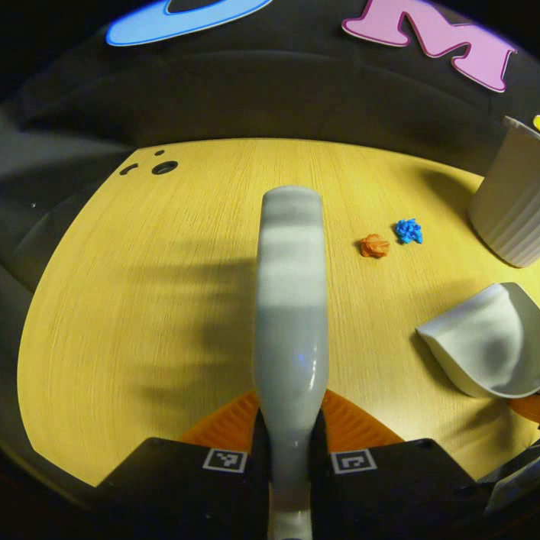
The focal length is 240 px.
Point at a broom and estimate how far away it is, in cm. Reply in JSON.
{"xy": [289, 306], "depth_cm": 10.5}
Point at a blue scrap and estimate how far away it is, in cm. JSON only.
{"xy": [409, 231], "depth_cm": 31.3}
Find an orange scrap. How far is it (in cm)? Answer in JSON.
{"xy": [375, 245], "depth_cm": 28.2}
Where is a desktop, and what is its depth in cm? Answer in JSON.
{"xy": [147, 306], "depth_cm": 23.0}
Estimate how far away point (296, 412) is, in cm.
9.0
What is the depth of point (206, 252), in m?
0.276
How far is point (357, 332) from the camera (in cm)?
24.2
